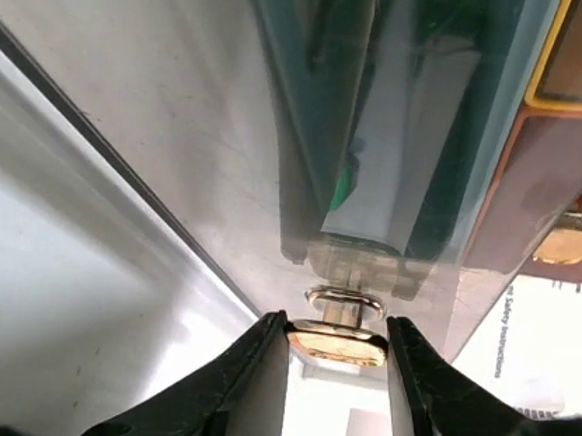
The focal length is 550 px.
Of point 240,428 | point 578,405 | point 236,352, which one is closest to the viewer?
point 240,428

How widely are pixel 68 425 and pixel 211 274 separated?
0.068 metres

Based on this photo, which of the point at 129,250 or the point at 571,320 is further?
the point at 571,320

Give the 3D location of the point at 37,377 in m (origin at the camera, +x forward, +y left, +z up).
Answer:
(0.097, 0.043, -0.027)

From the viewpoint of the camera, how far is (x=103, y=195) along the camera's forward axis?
4.28 inches

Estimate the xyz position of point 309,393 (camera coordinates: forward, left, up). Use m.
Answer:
(0.365, -0.012, -0.119)

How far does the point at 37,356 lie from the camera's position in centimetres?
9.6

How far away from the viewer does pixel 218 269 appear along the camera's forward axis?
0.172 metres

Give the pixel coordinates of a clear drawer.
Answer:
(184, 132)

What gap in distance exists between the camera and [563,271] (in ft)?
0.925

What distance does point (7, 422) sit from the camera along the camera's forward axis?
91mm

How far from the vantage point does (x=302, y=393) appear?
1.167 feet

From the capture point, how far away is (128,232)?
119mm

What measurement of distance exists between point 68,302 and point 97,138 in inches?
1.18

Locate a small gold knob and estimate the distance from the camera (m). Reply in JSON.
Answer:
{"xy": [338, 328], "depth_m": 0.136}

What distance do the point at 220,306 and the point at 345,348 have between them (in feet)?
0.175

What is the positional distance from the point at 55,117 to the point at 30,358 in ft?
0.130

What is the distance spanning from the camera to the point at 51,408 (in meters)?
0.101

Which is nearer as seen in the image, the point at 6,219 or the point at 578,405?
the point at 6,219
